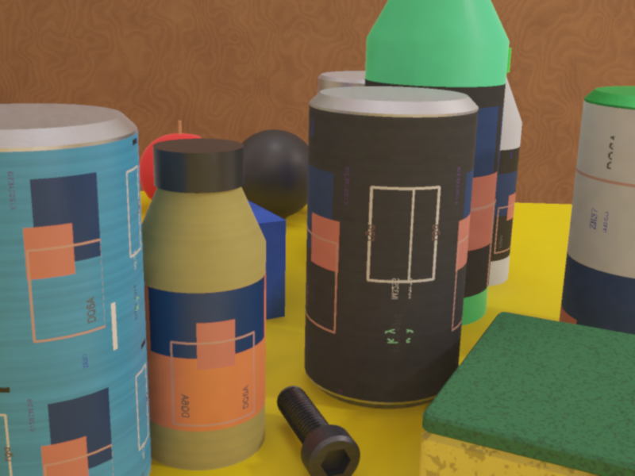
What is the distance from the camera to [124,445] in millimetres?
242

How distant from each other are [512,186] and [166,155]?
258 mm

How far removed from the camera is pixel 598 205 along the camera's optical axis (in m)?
0.340

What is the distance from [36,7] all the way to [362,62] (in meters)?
0.370

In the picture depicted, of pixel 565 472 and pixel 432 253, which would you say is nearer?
pixel 565 472

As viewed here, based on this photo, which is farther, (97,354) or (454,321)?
(454,321)

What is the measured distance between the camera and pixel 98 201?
0.217 meters

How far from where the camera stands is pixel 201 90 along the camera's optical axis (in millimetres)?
910

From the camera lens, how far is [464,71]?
0.367 metres

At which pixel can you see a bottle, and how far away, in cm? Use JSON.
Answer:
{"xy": [204, 308], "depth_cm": 25.8}

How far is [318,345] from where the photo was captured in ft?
1.059

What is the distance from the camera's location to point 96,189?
216 mm

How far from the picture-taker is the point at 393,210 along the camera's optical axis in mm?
293

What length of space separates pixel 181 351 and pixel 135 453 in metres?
0.035

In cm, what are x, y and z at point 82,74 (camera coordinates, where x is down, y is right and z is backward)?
(-18.6, -26.9, -91.1)

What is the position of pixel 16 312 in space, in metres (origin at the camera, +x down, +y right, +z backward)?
(0.020, -0.080, -0.212)

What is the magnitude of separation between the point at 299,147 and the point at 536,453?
1.240 ft

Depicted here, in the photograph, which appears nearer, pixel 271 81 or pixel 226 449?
pixel 226 449

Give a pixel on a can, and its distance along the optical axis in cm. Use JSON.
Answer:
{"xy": [386, 241], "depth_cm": 29.6}
